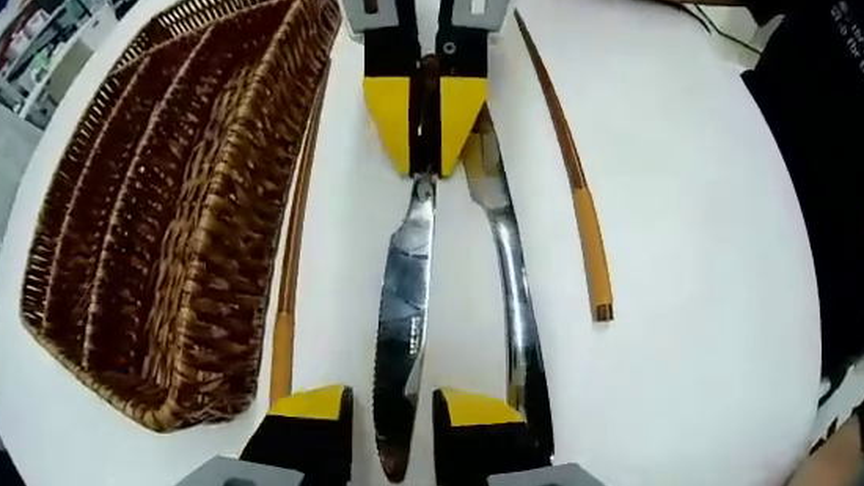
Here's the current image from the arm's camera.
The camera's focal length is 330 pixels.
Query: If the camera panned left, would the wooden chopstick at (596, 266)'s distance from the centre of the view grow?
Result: yes
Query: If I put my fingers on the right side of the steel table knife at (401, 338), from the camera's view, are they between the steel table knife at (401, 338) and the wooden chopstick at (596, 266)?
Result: yes
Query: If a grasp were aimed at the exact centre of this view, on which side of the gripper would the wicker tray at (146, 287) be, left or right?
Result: left
